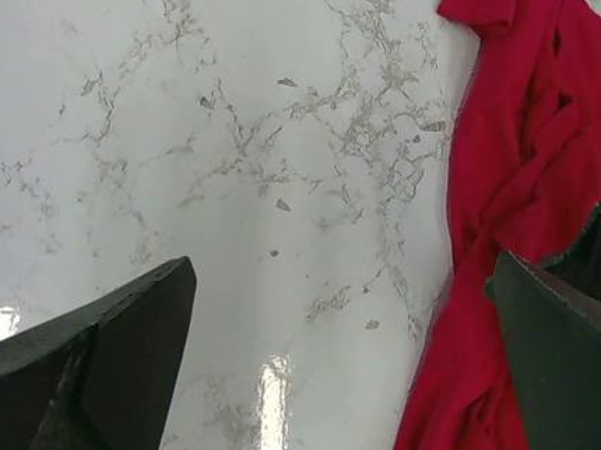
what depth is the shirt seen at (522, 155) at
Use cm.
Estimated at 44.6 cm.
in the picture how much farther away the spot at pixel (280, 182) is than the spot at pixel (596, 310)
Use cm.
That's about 28.1 cm.
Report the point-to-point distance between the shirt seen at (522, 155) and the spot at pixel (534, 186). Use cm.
roughly 2.8 cm
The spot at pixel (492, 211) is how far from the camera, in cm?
Roughly 42.6 cm from the viewpoint.
